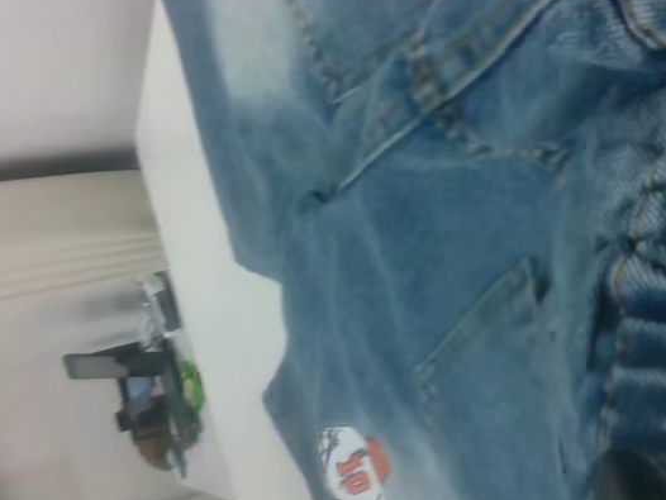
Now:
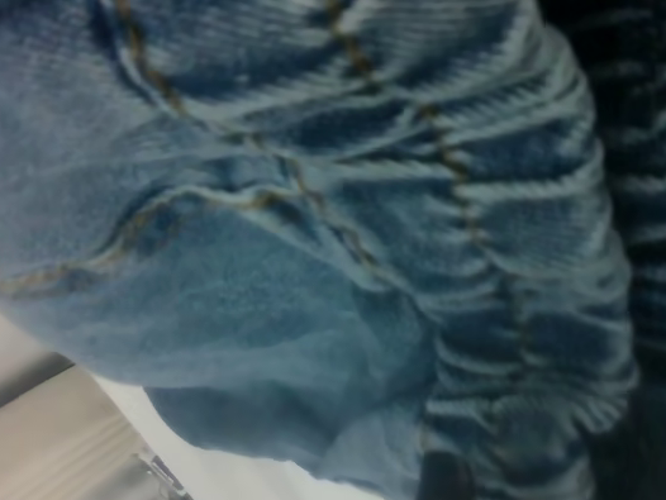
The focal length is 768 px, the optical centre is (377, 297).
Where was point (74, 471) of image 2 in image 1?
[90, 264]
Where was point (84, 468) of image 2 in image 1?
[100, 266]
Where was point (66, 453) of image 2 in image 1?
[91, 245]
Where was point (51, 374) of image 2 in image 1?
[108, 167]
